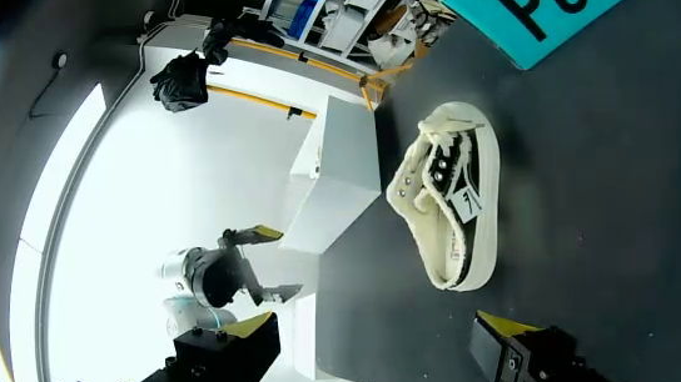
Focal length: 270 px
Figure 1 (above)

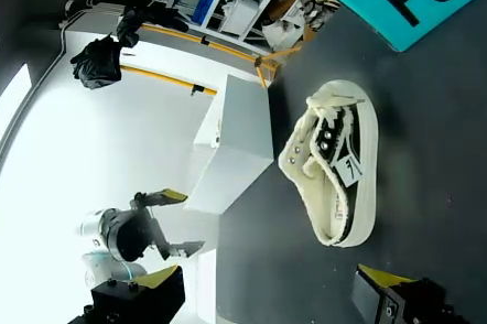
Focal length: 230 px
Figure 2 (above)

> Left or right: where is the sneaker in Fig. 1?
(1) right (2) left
(1) right
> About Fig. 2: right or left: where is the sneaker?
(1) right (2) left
(1) right
